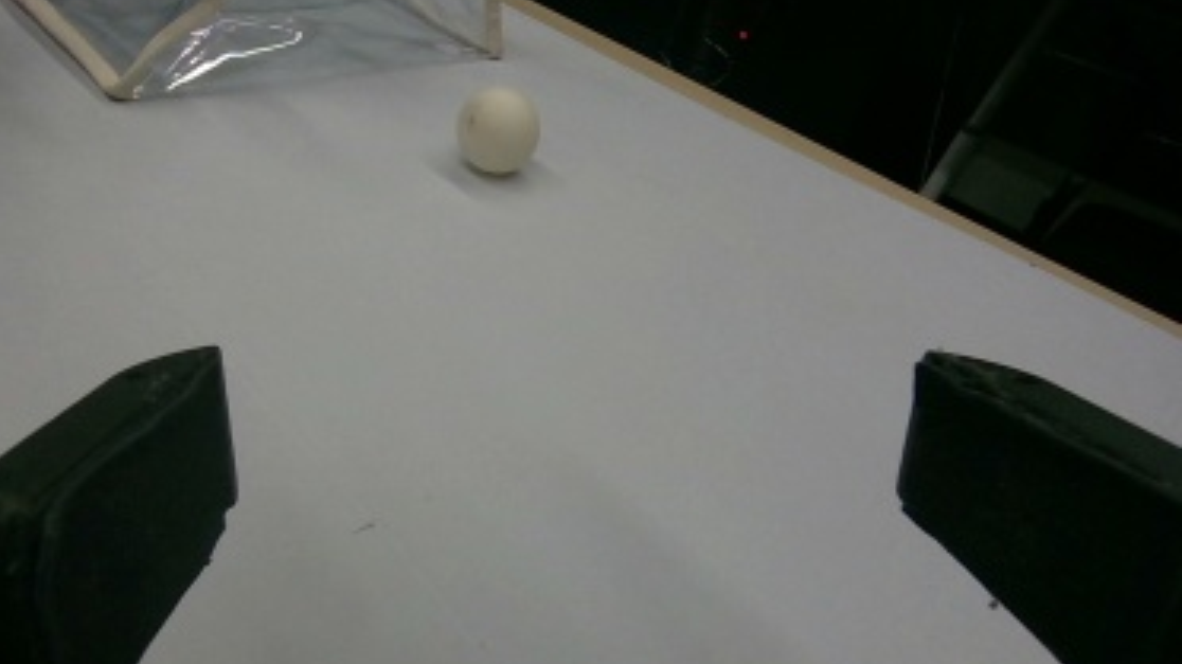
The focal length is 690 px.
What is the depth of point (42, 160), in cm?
27.4
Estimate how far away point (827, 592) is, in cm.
19.0
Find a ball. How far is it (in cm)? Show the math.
Pixel: (500, 128)
Edges: (497, 87), (497, 176)
Size in the image = 176 - 87 = 89 px
True size ≈ 4.0 cm
Depth = focal length × true size / size in the image = 690 × 4.0 / 89 = 31.0 cm
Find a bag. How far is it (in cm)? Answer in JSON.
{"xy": [249, 14], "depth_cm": 43.9}
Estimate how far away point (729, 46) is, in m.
1.856
